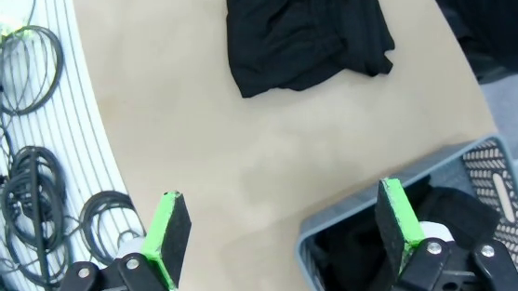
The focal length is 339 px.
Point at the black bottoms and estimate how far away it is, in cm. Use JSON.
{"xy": [302, 21], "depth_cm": 48.2}
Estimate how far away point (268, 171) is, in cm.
49.3
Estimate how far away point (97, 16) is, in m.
0.51
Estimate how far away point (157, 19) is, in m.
0.52
